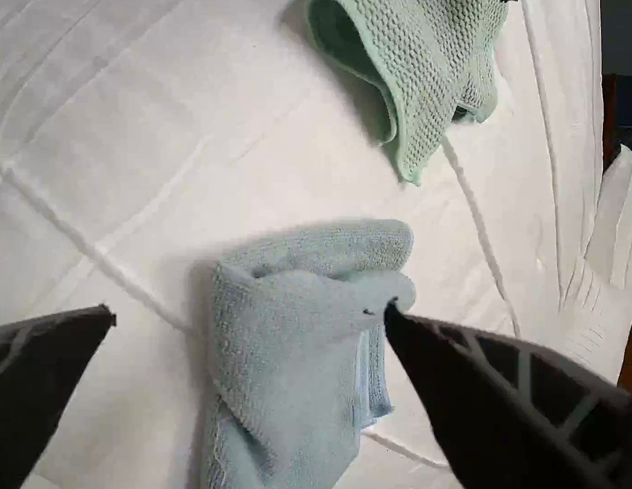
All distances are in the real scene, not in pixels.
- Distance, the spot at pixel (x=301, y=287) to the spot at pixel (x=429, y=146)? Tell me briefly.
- Estimated: 16.3 cm.
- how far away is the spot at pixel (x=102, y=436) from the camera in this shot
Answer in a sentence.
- It's 17.6 cm away.
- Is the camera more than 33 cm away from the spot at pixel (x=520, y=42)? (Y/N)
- Y.
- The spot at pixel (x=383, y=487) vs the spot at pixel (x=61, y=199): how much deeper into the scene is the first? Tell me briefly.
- Just about 22.9 cm.
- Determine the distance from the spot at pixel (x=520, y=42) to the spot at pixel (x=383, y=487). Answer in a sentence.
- My estimate is 46.4 cm.
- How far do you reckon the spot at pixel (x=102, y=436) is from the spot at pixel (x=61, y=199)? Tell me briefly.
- Around 10.2 cm, point to point.
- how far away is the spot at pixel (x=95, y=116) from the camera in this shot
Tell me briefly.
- 17.7 cm or so.
